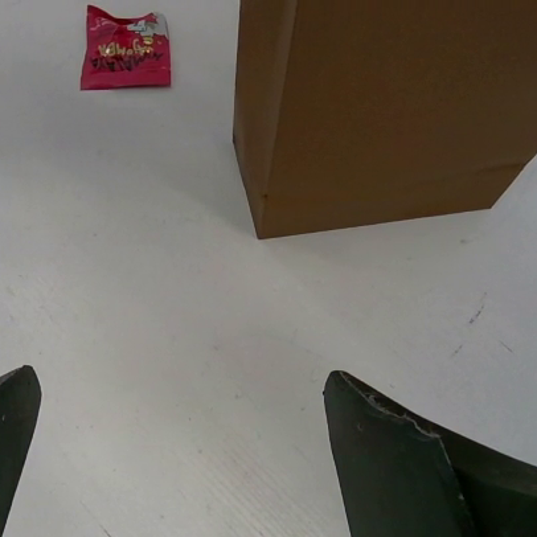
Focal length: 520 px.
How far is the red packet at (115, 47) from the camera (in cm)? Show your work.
Real size ≈ 8.3 cm
Edge pixels: (87, 47), (169, 47)
Apparent size = 169 − 87 = 82 px
Depth = focal length × real size / apparent size = 520 × 8.3 / 82 = 52.6 cm
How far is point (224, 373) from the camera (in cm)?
38.5
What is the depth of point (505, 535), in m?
0.063
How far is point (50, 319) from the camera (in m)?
0.402
